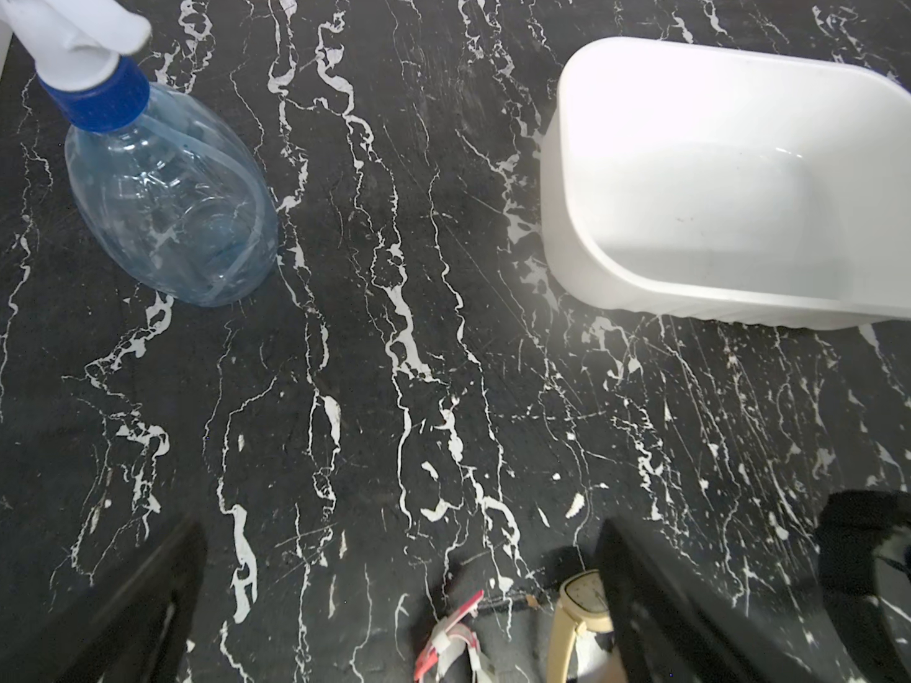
<question>Please report the distance between the fingertips and the spray bottle at (169,188).
A: 2.1 inches
B: 3.7 inches
C: 6.2 inches
D: 1.2 inches</question>
<answer>C</answer>
<question>Could you work out how far sideways the hand has to go to line up with the white storage box at (753,190)?
A: left: 10.2 inches
B: right: 10.2 inches</question>
<answer>B</answer>
<question>Say whether the arm needs to shift left or right to align with the tan watch.
A: left
B: right</question>
<answer>B</answer>
<question>Distance from the jaw tips to the tan watch along the approach axis?
A: 1.2 inches
B: 2.1 inches</question>
<answer>B</answer>
<question>In the direction the fingers point, how far is the white storage box at (753,190) ahead of the jaws?
A: 46.6 inches
B: 9.6 inches
C: 21.2 inches
D: 102.5 inches</question>
<answer>B</answer>
<question>How far above or below the gripper's pointing line is the white storage box at (753,190) in the wrist camera image?</question>
<answer>Up: 0.7 inches.</answer>
